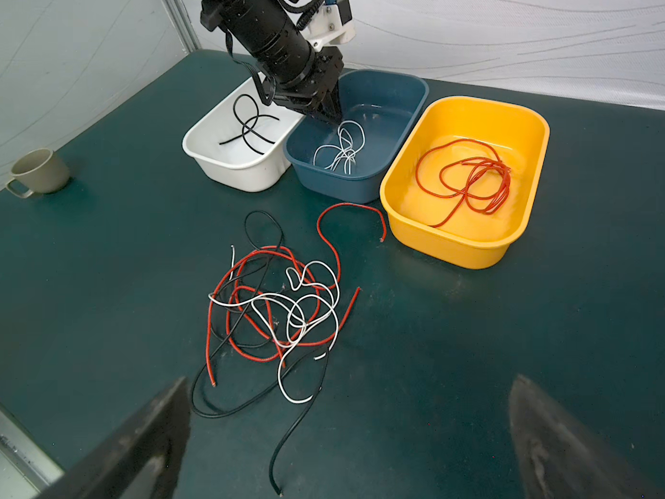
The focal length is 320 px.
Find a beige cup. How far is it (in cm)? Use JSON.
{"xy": [41, 171], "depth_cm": 53.0}
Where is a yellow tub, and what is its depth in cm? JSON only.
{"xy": [485, 229], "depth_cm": 40.8}
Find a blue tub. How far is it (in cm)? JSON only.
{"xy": [383, 97], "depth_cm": 58.3}
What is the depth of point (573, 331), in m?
0.324
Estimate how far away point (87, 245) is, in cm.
47.9
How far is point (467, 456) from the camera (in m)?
0.273
